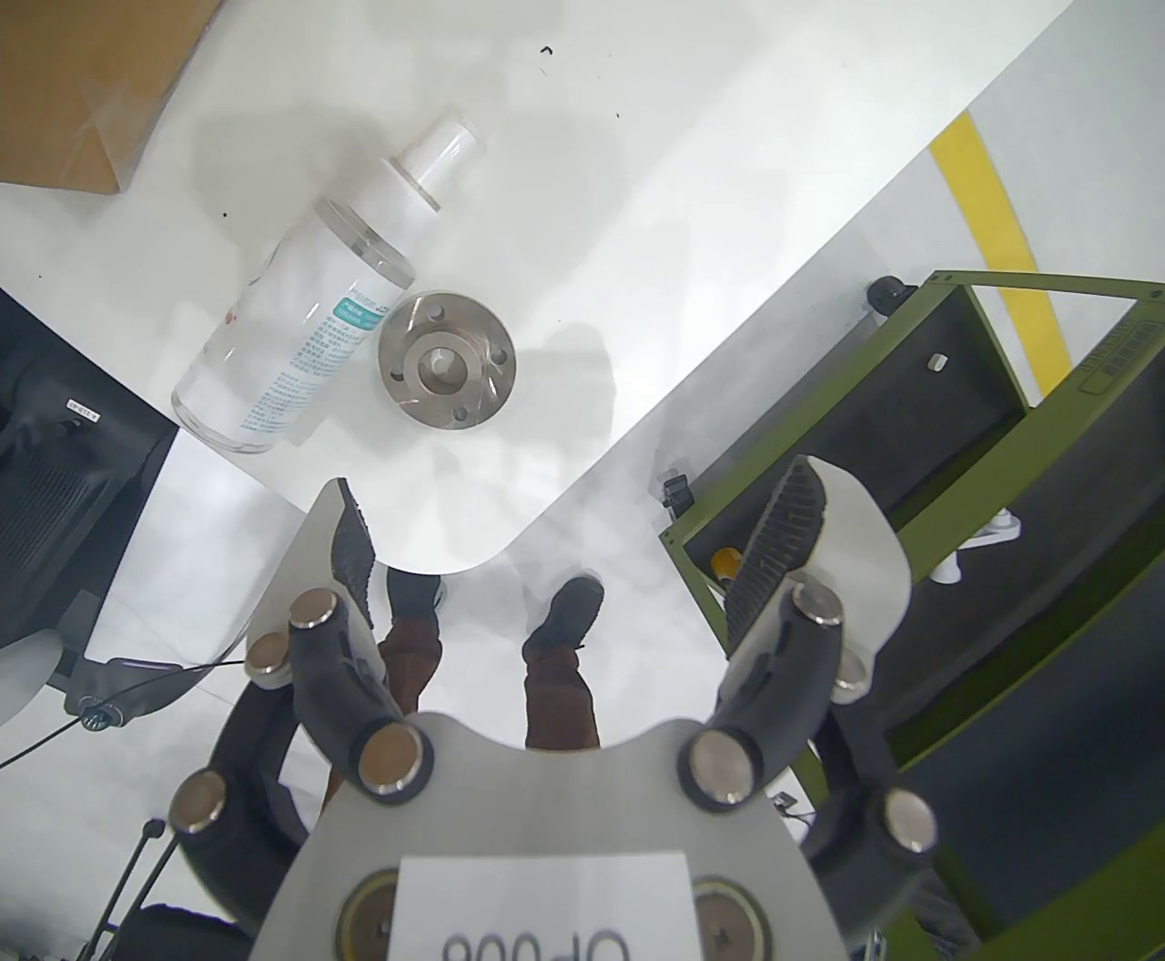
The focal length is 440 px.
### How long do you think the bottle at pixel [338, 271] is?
Maybe 14.2 centimeters.

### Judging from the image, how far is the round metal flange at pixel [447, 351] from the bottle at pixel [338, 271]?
Estimated: 4.7 centimeters.

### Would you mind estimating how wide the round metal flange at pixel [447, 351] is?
My estimate is 5.6 centimeters.

